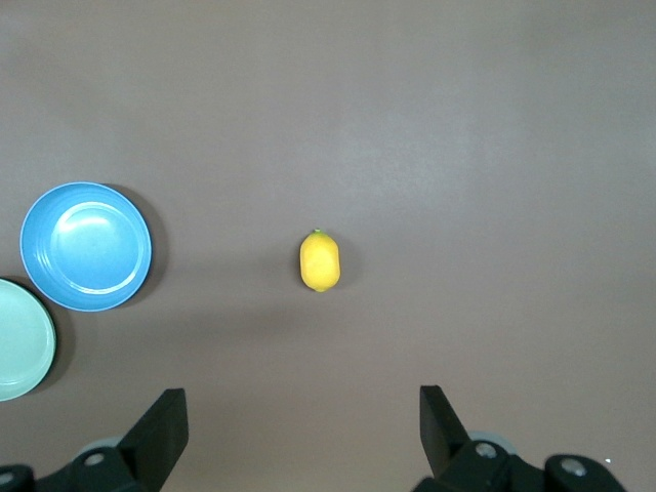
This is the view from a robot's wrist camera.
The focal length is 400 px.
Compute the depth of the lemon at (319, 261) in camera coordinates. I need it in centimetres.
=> Around 55.6 centimetres.
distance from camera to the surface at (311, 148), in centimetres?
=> It's about 60.2 centimetres away.
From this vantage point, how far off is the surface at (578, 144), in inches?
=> 23.6 inches.
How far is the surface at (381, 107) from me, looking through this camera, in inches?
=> I'd estimate 23.4 inches.
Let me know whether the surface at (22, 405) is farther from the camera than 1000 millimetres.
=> no
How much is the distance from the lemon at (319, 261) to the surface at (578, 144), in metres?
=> My estimate is 0.434 metres.
